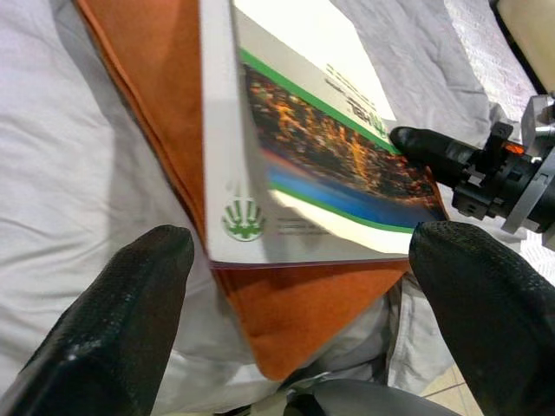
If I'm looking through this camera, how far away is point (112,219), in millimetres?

260 millimetres.

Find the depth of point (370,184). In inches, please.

9.7 inches.

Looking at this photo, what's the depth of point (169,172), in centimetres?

28.5 centimetres.

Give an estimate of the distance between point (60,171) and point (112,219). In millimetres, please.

49 millimetres.

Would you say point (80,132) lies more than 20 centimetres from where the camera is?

Yes.

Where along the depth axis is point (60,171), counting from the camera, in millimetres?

247 millimetres.

